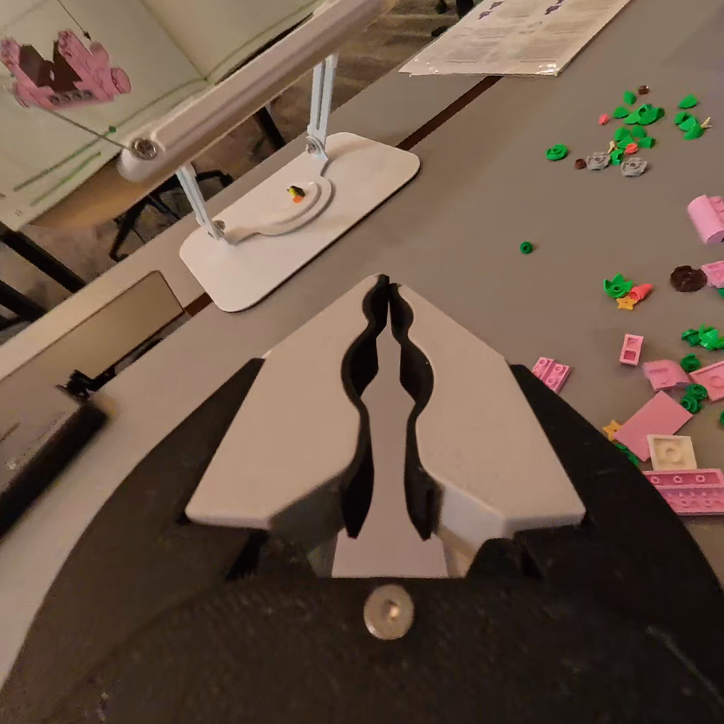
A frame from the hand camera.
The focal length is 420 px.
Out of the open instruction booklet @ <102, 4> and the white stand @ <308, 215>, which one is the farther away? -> The white stand is farther.
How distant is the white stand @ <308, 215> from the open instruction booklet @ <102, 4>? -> The distance is about 0.195 m.
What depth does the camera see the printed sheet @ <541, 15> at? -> 0.445 m or so.
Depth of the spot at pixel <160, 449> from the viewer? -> Around 0.081 m.
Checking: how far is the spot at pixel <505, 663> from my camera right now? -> Close to 0.048 m.
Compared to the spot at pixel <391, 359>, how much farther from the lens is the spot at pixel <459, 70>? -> 0.177 m.
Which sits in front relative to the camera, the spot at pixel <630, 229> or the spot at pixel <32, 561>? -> The spot at pixel <630, 229> is nearer the lens.
